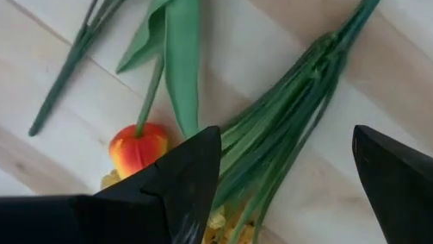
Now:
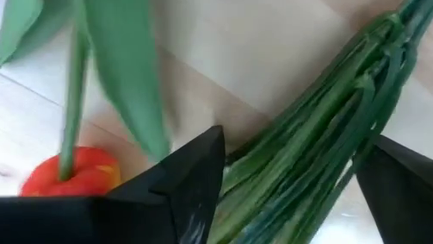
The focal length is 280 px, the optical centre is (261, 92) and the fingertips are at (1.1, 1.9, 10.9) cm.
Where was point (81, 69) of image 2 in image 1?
[158, 79]
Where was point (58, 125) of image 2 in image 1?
[139, 109]
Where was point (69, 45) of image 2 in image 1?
[155, 65]
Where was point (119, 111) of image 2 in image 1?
[173, 105]
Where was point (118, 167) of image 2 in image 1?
[166, 138]
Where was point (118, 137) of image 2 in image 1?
[171, 119]
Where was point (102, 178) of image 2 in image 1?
[156, 142]
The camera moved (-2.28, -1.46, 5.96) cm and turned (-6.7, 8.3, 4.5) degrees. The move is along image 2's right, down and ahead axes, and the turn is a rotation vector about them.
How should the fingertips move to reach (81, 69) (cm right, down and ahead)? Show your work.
Same point in image 1: (158, 79)
Lens distortion: small, but the shift is too small to rely on once the turn is undone
Depth by eye ≈ 9.3 cm
Right of the camera = (x - centre x) · depth / focal length = (81 - 261) · 9.3 / 280 = -6.0 cm
Down from the camera = (y - centre y) · depth / focal length = (69 - 92) · 9.3 / 280 = -0.8 cm
Offset = (right, down, depth) - fingertips = (-6.0, -0.8, 9.3) - (1.1, 1.9, 10.9) = (-7.1, -2.7, -1.6) cm
Between the fingers? no
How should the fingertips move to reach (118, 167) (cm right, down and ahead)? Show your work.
Same point in image 1: (166, 138)
Lens distortion: small
Without the rotation = (166, 138) rotated by (6.7, -8.3, -4.5) degrees = (123, 116)
Parallax in y = 116 - 167 = -51 px
Pixels from centre = 116 - 92 = 24 px
Depth = (focal length · move down - pixels from centre · move ahead) / parallax = (280 · (-1.46) - 24 · 5.96) / (-51) = (-408.8 - 143.04) / (-51) = -551.84 / (-51) = 10.8 cm
Right of the camera = (x - centre x) · depth / focal length = (118 - 261) · 10.8 / 280 = -5.5 cm
Down from the camera = (y - centre y) · depth / focal length = (167 - 92) · 10.8 / 280 = 2.9 cm
Offset = (right, down, depth) - fingertips = (-5.5, 2.9, 10.8) - (1.1, 1.9, 10.9) = (-6.6, 1.0, -0.1) cm
Between the fingers? no
